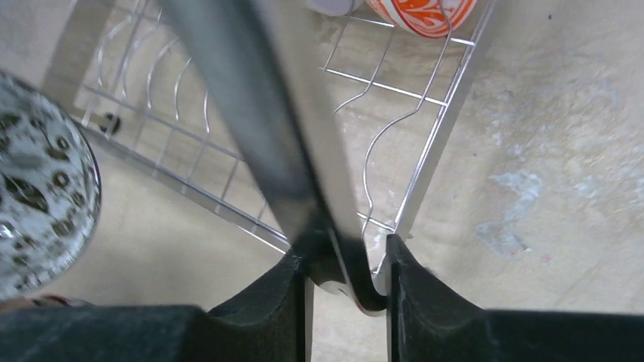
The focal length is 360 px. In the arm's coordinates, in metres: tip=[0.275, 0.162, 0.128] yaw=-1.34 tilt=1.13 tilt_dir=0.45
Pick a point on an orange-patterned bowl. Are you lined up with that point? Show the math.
Orange-patterned bowl: at (416, 16)
Going straight down, the gripper lands at: (419, 253)
Error right in the image ≈ 0.020 m
Error up in the image ≈ 0.134 m
Image right, in the arm's axes = (cos(yaw), sin(yaw)) = (cos(-1.34), sin(-1.34)) = (0.229, -0.973)
Image up, in the arm's axes = (-sin(yaw), cos(yaw)) = (0.973, 0.229)
Move = error right × image right + error up × image up = 0.020 × (0.229, -0.973) + 0.134 × (0.973, 0.229) = (0.135, 0.011) m
New position = tip + move = (0.275, 0.162) + (0.135, 0.011) = (0.410, 0.173) m
Distance to move = √(0.135² + 0.011²) = 0.135 m
Lined up (within 0.02 m)? 0.135 ≥ 0.02, so no
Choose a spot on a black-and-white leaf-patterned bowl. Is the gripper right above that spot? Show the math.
Black-and-white leaf-patterned bowl: at (49, 182)
Going straight down, the gripper lands at: (419, 253)
Error right in the image ≈ -0.180 m
Error up in the image ≈ 0.038 m
Image right, in the arm's axes = (cos(yaw), sin(yaw)) = (cos(-1.34), sin(-1.34)) = (0.229, -0.973)
Image up, in the arm's axes = (-sin(yaw), cos(yaw)) = (0.973, 0.229)
Move = error right × image right + error up × image up = -0.180 × (0.229, -0.973) + 0.038 × (0.973, 0.229) = (-0.004, 0.184) m
New position = tip + move = (0.275, 0.162) + (-0.004, 0.184) = (0.271, 0.346) m
Distance to move = √((-0.004)² + 0.184²) = 0.184 m
Lined up (within 0.02 m)? 0.184 ≥ 0.02, so no
